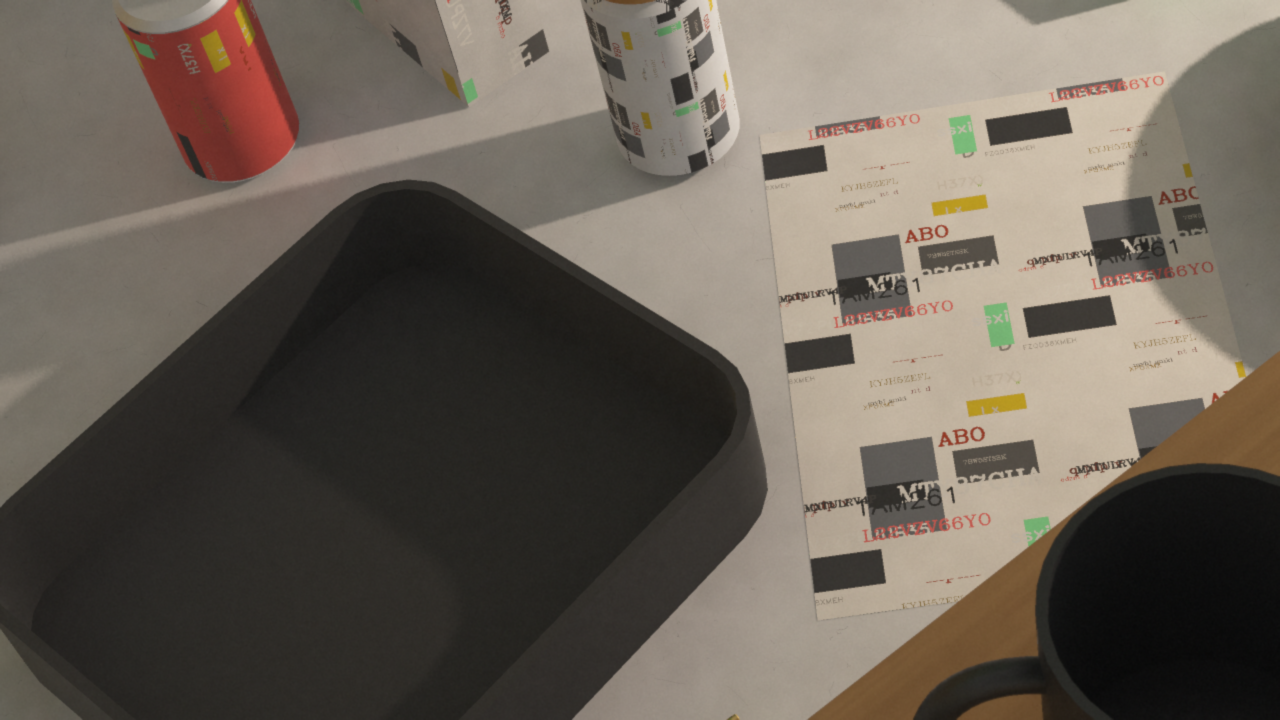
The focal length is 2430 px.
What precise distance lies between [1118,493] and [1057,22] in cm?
67.8

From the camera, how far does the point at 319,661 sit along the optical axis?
110.8cm

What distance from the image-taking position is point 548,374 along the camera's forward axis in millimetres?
1187

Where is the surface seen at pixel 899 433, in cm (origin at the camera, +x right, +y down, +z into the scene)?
(12.1, 3.4, 113.4)

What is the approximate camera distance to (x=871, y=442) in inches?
44.63

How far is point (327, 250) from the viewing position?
3.937 ft

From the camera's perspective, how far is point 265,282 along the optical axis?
3.859 ft

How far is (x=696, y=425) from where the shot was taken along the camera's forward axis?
1.153 meters

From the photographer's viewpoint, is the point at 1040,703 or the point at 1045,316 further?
the point at 1045,316

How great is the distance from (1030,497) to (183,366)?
0.404 m

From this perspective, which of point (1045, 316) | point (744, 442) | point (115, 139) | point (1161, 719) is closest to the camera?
point (1161, 719)

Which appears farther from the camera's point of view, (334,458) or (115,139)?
(115,139)

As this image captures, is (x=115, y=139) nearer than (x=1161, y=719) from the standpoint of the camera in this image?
No

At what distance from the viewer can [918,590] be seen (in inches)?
42.56

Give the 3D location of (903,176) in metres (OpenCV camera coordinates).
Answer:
(0.134, -0.093, 1.230)

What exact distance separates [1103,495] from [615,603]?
43.7 centimetres

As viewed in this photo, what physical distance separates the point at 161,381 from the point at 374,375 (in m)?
0.109

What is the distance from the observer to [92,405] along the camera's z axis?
1228 millimetres

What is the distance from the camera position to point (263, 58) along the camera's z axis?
1.263m

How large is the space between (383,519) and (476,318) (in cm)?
12.3

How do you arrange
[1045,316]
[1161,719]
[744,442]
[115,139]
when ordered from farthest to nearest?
[115,139]
[1045,316]
[744,442]
[1161,719]

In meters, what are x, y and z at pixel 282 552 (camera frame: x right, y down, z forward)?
(-0.169, 0.091, 1.148)

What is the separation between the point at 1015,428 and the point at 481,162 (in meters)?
0.333
